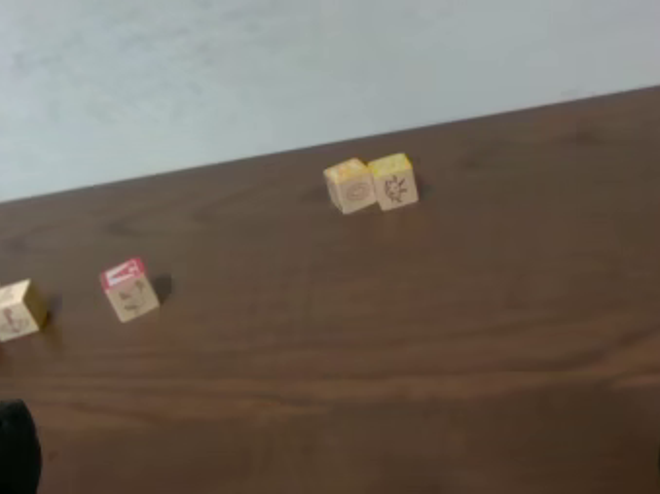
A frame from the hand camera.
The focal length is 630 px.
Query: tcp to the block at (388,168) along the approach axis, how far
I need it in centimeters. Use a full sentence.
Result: The gripper's remaining advance to be level with the block at (388,168) is 38.1 cm.
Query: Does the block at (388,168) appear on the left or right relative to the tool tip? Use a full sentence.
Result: Measured against the claw, the block at (388,168) lies right.
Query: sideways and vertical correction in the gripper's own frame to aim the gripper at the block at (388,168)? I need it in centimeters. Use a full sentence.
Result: The sideways and vertical offset from the gripper's axis to the block at (388,168) is 3.6 cm to the right and 9.1 cm down.
